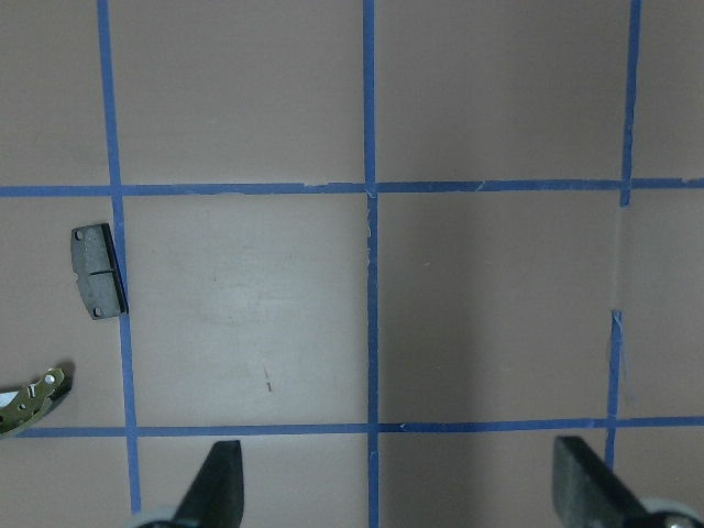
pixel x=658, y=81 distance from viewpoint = 47.2 cm
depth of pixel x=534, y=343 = 50.2 cm
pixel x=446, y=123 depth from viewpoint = 47.4 cm
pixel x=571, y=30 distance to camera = 46.5 cm
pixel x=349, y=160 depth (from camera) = 47.7 cm
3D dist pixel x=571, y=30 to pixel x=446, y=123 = 14.1 cm
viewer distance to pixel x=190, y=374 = 50.1 cm
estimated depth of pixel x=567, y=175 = 48.2 cm
